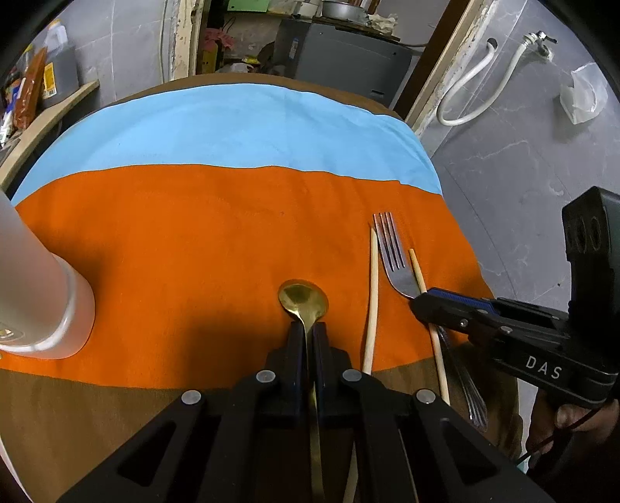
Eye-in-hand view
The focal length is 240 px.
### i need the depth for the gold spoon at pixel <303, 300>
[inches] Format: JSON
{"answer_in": 5.0}

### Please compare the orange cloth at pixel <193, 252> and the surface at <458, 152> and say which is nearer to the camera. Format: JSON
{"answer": "orange cloth at pixel <193, 252>"}

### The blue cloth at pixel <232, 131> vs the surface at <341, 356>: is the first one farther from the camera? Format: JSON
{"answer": true}

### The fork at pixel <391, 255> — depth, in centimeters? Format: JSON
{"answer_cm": 16.4}

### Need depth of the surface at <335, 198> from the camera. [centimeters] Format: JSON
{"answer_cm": 17.6}

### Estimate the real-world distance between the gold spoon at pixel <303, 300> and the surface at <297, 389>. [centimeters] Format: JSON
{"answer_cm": 5.9}

